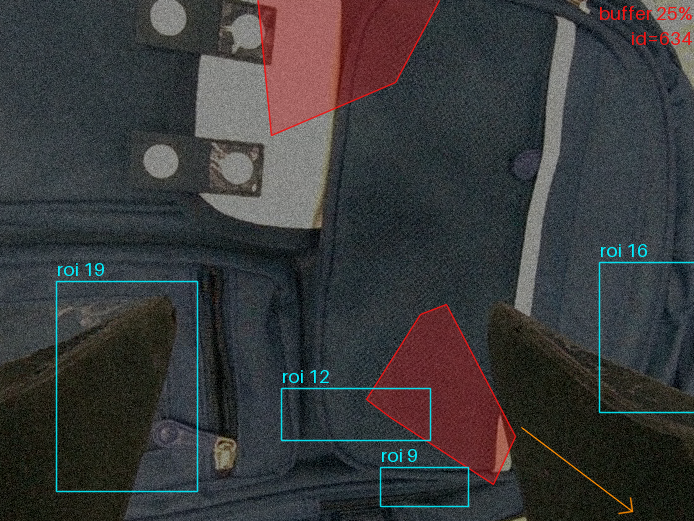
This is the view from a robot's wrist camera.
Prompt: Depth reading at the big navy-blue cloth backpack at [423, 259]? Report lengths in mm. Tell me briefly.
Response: The camera is 266 millimeters from the big navy-blue cloth backpack at [423, 259].

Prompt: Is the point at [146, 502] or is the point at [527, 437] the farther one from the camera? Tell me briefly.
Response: The point at [146, 502] is further away.

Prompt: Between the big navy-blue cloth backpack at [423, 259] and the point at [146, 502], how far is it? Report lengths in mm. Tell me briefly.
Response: Around 182 millimeters, point to point.

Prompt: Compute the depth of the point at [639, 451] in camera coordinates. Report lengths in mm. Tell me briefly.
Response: It's 71 millimeters away.

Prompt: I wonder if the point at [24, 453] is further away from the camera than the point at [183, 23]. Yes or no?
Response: No.

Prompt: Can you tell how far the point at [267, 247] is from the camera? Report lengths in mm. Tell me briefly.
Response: The point at [267, 247] sits about 266 millimeters away.

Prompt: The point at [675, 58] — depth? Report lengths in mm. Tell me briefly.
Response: Roughly 286 millimeters from the viewpoint.

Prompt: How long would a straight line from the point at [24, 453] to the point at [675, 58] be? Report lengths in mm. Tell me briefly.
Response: Straight line: 334 millimeters.

